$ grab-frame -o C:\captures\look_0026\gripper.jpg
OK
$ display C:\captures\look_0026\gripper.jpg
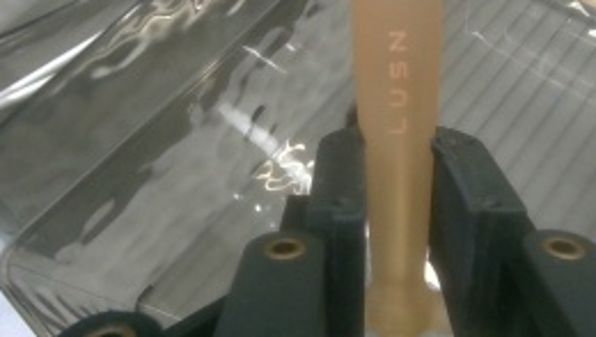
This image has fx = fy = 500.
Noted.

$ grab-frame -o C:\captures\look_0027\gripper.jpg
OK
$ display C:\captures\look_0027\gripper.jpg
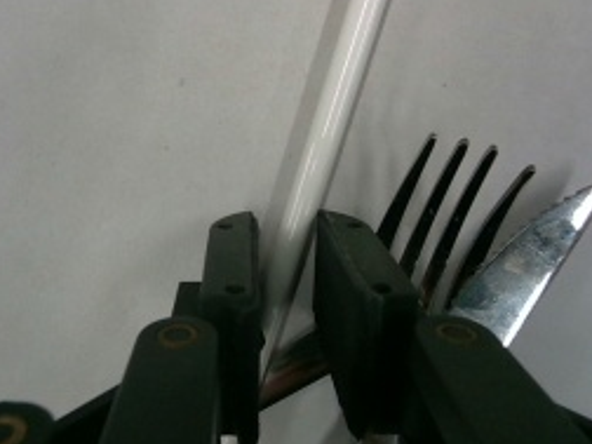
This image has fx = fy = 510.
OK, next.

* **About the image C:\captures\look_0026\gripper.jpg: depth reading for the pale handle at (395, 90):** 3.2 in.
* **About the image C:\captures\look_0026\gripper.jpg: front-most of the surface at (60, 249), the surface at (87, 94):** The surface at (60, 249).
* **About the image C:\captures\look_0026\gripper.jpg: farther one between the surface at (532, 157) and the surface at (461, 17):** The surface at (461, 17).
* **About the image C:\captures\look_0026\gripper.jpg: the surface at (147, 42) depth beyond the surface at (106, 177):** 1.4 in.
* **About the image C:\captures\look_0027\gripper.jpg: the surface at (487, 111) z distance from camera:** 4.3 in.
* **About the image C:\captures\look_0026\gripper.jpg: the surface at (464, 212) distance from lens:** 2.9 in.
